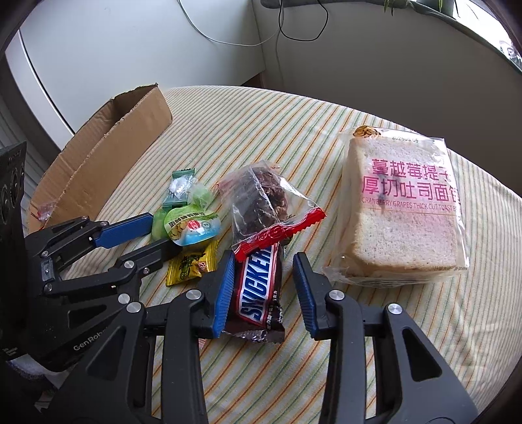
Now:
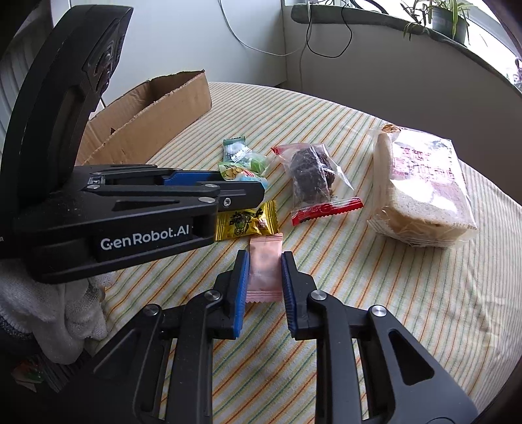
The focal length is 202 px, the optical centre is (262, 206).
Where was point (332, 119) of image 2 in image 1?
[299, 119]
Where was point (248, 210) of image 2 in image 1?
[194, 253]
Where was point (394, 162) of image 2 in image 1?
[364, 184]
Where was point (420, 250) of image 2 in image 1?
[394, 289]
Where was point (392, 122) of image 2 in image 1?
[380, 104]
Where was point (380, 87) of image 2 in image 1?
[364, 68]
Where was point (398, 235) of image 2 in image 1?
[361, 282]
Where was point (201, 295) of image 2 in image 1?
on the gripper
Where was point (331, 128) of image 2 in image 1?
[296, 133]
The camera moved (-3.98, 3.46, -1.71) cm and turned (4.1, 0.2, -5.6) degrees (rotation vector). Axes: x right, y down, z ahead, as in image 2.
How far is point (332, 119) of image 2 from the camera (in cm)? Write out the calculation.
Match in image 1: (299, 119)
Lens distortion: too large to triangulate
Depth by eye ≈ 22.4 cm
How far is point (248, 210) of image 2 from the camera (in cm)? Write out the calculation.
Match in image 1: (194, 253)
Lens distortion: small
With the camera's turn undone = (194, 253) rotated by (-4.1, -0.2, 5.6) degrees = (187, 261)
Parallax in x = 187 - 248 = -61 px
Pixels from centre = 187 - 262 = -75 px
Depth = (focal length · move right - pixels from centre · move ahead) / parallax = (202 · (-3.98) - (-75) · (-1.71)) / (-61) = (-803.96 - 128.25) / (-61) = -932.21 / (-61) = 15.3 cm
